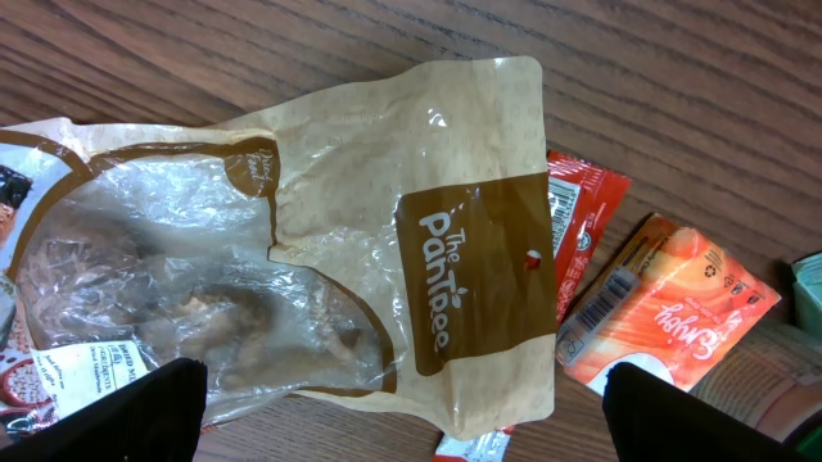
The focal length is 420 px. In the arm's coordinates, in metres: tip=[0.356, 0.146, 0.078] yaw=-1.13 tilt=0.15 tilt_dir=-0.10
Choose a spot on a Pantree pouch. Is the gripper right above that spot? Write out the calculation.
Pantree pouch: pixel (384, 257)
Going straight down, the gripper lands at: (395, 279)
Offset right in the image ≈ -0.004 m
Offset up in the image ≈ 0.008 m
Image right, in the arm's axes = (cos(yaw), sin(yaw)) = (cos(-1.13), sin(-1.13)) = (0.427, -0.904)
Image up, in the arm's axes = (-sin(yaw), cos(yaw)) = (0.904, 0.427)
Move = offset right × image right + offset up × image up = -0.004 × (0.427, -0.904) + 0.008 × (0.904, 0.427) = (0.006, 0.007) m
Target = tip + move = (0.356, 0.146) + (0.006, 0.007) = (0.362, 0.153) m
Length of the move = √(0.006² + 0.007²) = 0.009 m
Lined up (within 0.02 m)? 0.009 < 0.02, so yes
